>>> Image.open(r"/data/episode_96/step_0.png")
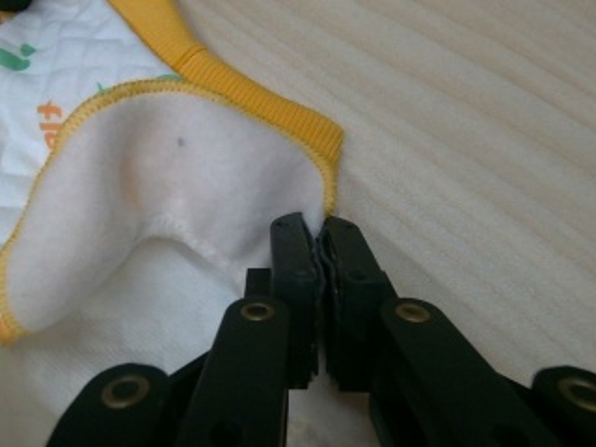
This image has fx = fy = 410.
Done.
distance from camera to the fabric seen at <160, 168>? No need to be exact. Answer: 9 centimeters
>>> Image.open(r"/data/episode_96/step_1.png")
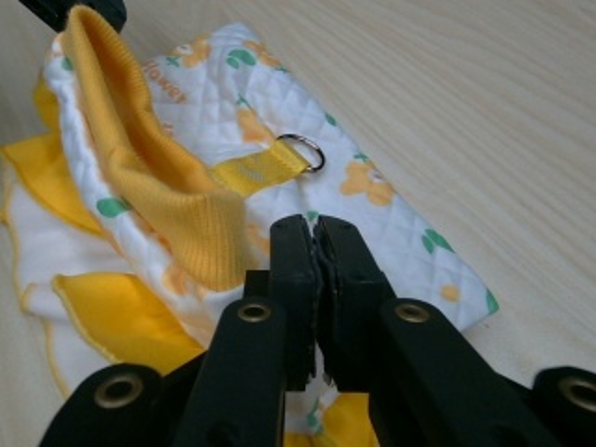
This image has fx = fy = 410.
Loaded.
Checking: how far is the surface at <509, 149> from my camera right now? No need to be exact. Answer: 21 centimeters
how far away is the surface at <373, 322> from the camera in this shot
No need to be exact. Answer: 7 centimeters
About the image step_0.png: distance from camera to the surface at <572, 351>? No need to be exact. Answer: 11 centimeters
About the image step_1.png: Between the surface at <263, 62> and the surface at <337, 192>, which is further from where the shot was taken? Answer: the surface at <263, 62>
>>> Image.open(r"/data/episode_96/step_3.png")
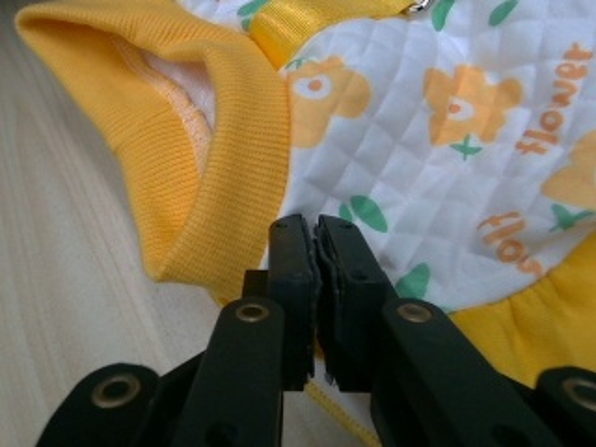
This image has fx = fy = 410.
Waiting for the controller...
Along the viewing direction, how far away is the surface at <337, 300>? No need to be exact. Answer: 7 centimeters
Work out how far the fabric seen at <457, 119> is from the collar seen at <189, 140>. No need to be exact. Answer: 7 centimeters
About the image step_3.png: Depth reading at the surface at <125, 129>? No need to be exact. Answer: 10 centimeters
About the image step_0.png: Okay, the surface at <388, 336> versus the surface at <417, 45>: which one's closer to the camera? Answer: the surface at <388, 336>
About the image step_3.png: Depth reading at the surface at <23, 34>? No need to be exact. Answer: 11 centimeters
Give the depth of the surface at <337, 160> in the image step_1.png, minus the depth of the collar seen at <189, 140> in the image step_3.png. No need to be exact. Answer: 8 centimeters
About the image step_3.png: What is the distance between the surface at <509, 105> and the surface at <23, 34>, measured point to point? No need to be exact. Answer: 13 centimeters
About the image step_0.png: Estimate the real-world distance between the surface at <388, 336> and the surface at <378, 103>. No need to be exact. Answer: 8 centimeters
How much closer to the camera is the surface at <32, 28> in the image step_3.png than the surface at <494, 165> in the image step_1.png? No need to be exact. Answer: 10 centimeters
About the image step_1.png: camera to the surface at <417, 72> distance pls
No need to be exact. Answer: 24 centimeters
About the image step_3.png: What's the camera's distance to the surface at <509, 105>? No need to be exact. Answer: 10 centimeters
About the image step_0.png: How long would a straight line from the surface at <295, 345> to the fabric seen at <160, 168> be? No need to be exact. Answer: 5 centimeters
